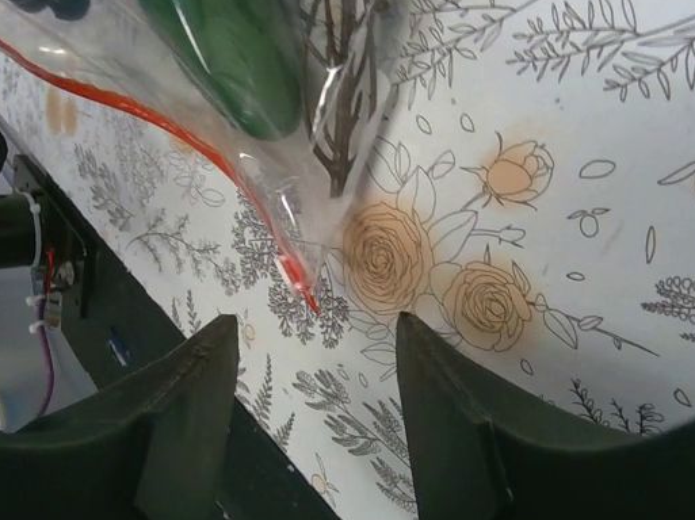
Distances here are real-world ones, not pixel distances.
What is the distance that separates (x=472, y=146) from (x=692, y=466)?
0.424 feet

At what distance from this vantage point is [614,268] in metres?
0.13

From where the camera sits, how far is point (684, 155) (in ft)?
0.39

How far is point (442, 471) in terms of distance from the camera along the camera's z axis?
93 millimetres

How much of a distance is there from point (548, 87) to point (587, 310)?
0.192ft

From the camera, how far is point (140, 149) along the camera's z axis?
1.016ft

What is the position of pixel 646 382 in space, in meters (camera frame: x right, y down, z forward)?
(0.072, 0.029, 0.130)

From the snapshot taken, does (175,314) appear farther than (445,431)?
Yes

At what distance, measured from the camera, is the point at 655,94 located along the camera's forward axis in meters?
0.12

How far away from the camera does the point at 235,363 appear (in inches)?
5.50

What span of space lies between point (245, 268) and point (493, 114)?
13.6 cm

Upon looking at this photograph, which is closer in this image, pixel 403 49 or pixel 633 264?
pixel 633 264

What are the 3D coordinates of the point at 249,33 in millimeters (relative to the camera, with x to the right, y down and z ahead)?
(-29, -67, 155)

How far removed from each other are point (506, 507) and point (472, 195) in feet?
0.36

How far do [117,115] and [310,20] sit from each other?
211 millimetres

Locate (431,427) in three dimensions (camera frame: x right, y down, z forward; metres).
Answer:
(0.016, 0.032, 0.102)

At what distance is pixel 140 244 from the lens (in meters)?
0.32

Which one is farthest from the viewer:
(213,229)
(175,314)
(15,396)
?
(15,396)

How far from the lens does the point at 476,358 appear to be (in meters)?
0.16

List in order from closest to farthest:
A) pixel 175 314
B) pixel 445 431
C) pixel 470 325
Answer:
pixel 445 431
pixel 470 325
pixel 175 314

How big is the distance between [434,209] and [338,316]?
0.06 m

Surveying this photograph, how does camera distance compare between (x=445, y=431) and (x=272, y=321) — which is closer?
(x=445, y=431)

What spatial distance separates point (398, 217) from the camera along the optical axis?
17.8 centimetres
